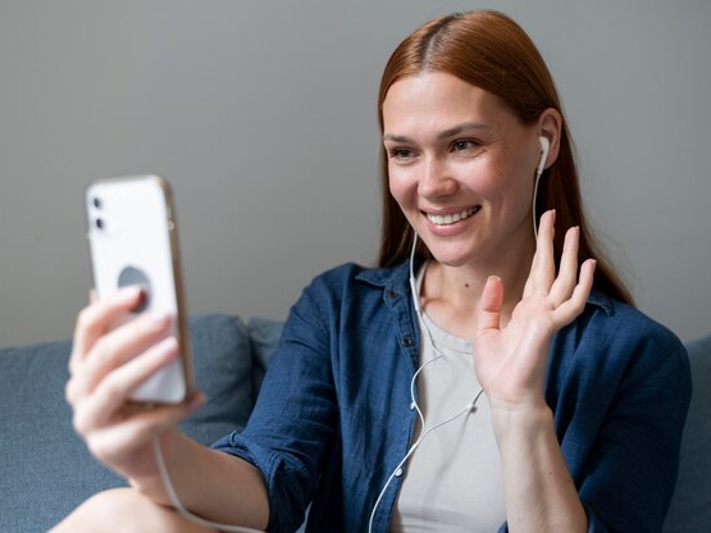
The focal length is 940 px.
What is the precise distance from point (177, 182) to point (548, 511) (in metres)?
0.99

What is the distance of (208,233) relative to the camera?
5.93 feet

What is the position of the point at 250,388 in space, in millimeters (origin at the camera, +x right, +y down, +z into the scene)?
(-178, 208, 1589)

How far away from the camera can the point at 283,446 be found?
125 centimetres

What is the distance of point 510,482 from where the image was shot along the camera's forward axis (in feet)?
3.59

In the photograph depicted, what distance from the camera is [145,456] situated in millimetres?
930

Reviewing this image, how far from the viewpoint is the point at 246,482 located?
115 centimetres

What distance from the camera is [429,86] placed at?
1.24m

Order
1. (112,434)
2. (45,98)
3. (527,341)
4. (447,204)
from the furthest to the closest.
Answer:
(45,98)
(447,204)
(527,341)
(112,434)

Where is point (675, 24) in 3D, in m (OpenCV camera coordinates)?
(0.64, -0.48, 1.87)

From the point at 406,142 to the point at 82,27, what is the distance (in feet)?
2.52

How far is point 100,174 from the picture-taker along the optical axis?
1739 mm

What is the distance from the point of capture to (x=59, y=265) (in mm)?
1749

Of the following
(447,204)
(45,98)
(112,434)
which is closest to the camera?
(112,434)

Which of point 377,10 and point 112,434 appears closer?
point 112,434

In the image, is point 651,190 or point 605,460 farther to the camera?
point 651,190

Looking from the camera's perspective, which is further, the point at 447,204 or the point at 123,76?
the point at 123,76

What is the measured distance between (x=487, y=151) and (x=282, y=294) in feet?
2.43

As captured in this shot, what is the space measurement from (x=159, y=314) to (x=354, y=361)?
0.58m

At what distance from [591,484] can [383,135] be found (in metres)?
0.54

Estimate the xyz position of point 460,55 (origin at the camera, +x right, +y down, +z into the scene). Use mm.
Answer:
(138, -277, 1234)

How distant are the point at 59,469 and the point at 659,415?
33.5 inches

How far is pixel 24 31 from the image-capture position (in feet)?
5.52
